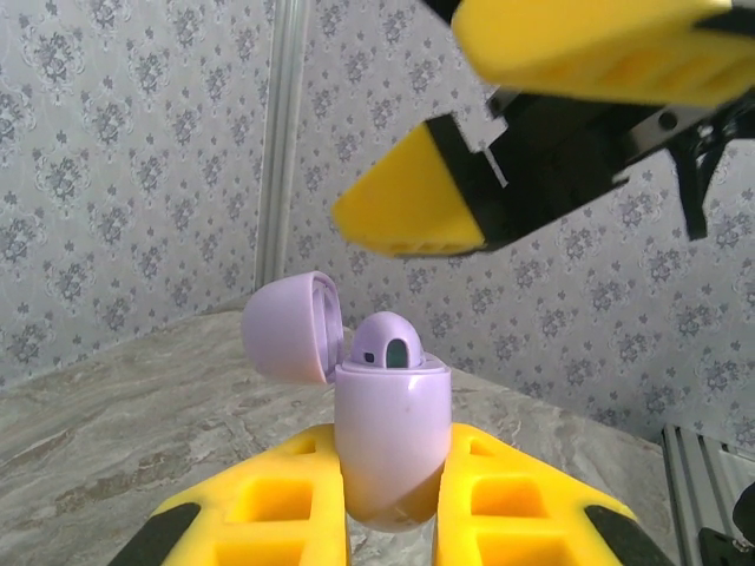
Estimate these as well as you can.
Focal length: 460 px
Prompt: From the case lid at 291,327, in which camera directions and by how much does the lilac charging case at 392,427 lie? Left/right, up/down, forward/back please. Give it in centimetres.
Response: 1.7 to the right, 1.5 down and 0.6 back

Prompt: In terms of width, is the case lid larger than 0.8 centimetres? (Y/N)
Response: Y

